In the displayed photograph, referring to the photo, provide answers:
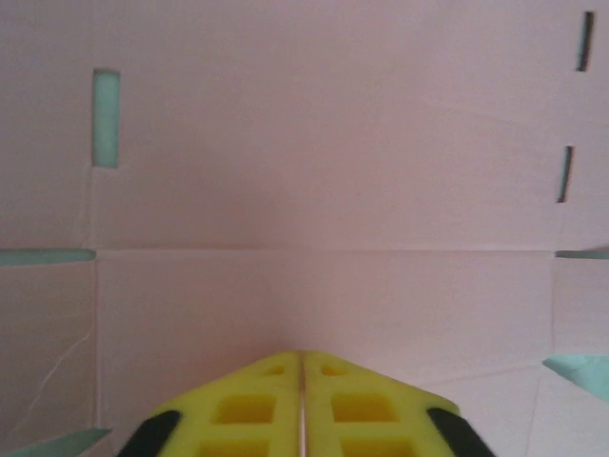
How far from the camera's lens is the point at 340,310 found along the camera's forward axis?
10.6 centimetres

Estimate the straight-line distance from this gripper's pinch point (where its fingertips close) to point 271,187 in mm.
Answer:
47

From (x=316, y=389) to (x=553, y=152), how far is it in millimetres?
120

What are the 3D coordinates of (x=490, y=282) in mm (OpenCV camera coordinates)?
(65, 18, 127)

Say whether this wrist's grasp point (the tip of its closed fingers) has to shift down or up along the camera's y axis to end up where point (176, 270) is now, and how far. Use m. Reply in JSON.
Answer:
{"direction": "up", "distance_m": 0.026}

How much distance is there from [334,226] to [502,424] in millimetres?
106

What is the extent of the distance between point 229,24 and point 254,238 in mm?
50

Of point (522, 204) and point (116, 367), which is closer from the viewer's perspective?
point (116, 367)

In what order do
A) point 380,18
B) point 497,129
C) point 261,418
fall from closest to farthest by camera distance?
point 261,418, point 380,18, point 497,129

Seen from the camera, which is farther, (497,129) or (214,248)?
(497,129)

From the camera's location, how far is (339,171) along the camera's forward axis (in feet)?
0.329

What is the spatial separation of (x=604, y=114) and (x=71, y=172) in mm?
175

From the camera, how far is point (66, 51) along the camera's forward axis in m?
0.074

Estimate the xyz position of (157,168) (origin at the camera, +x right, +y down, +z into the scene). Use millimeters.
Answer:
(-32, -14, 83)

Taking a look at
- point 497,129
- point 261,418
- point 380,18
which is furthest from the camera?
point 497,129

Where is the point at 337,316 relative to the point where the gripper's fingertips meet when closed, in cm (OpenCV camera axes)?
(1.0, -1.1, 1.3)

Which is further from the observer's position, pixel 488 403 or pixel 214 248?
pixel 488 403

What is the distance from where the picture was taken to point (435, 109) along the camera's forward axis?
109mm

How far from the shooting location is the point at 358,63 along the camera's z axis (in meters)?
0.098

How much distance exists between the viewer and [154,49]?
0.080 m

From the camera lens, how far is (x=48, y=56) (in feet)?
0.241

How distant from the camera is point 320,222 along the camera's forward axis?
10.0 centimetres

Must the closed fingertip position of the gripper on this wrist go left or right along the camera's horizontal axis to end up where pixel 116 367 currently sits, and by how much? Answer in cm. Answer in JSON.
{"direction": "left", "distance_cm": 4.3}

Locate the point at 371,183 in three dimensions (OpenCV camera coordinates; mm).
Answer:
(20, -13, 104)

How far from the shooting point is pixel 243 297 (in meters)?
0.095

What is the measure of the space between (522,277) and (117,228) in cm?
13.1
